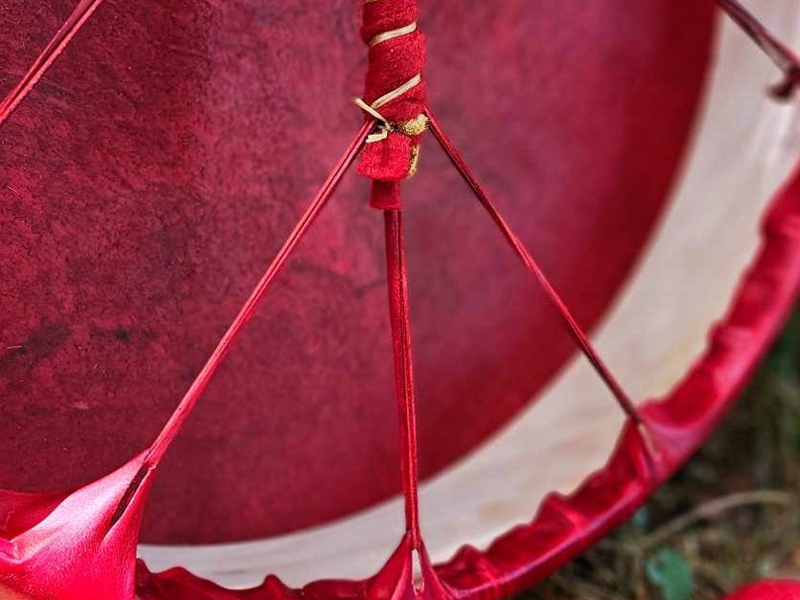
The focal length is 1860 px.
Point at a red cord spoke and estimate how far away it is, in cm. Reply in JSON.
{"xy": [404, 385], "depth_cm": 51.4}
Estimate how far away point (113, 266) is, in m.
0.520
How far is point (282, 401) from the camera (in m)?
0.558
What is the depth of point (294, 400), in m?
0.560
